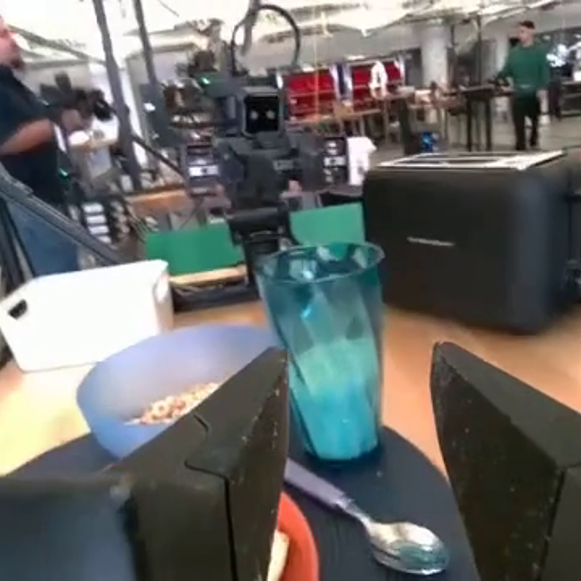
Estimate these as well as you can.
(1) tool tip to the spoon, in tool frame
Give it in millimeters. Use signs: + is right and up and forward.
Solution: (+52, -197, +137)
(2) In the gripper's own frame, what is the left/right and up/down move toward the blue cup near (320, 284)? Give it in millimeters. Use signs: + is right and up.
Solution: (+1, -59)
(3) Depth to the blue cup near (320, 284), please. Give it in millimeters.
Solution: 330
